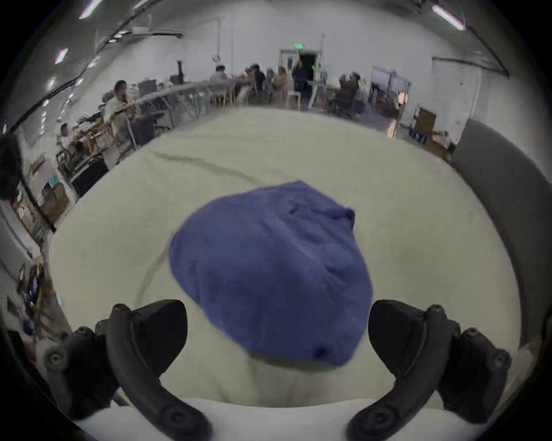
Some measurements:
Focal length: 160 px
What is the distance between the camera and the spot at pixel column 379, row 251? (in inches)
9.5in
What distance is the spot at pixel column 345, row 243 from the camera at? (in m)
0.213m
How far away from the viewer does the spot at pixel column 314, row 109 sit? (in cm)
339.8cm
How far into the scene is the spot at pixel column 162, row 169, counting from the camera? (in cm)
39.4cm
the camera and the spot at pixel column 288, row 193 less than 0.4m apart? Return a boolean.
true
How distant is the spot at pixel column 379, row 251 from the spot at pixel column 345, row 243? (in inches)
3.5in
